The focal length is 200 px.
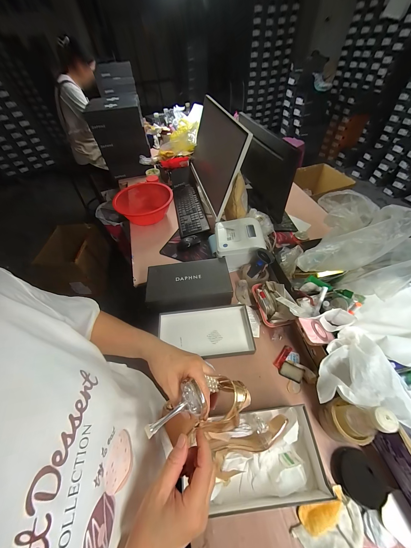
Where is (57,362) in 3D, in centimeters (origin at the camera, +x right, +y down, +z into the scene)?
(-16.5, 9.8, 21.9)

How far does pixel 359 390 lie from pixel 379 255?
345 millimetres

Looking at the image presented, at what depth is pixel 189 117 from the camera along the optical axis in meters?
1.534

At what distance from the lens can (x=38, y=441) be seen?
0.177m

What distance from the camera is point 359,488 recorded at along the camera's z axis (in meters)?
0.415

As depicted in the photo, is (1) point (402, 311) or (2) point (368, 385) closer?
(2) point (368, 385)

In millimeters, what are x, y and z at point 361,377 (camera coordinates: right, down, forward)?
(338, 224, 428)

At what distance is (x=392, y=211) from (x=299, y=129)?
2353 mm

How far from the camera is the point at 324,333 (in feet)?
1.769

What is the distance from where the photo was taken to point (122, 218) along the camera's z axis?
145.8 cm

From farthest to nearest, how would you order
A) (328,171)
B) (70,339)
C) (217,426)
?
(328,171), (217,426), (70,339)

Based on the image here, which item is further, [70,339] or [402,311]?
[402,311]

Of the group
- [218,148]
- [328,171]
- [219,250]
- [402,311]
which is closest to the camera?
[402,311]

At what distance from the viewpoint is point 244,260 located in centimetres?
78.8

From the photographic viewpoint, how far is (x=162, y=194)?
3.606 ft

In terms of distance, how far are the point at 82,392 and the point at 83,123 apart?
170.4 centimetres

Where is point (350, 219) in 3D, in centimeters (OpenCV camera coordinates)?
(48.2, -18.0, 65.6)

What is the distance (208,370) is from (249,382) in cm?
30.8

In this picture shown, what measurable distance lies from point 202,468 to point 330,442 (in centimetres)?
44.2

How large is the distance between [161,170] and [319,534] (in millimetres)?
1430

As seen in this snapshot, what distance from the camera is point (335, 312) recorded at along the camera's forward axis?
53.3cm

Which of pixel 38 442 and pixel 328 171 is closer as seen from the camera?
pixel 38 442

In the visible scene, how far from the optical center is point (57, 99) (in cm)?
124.9
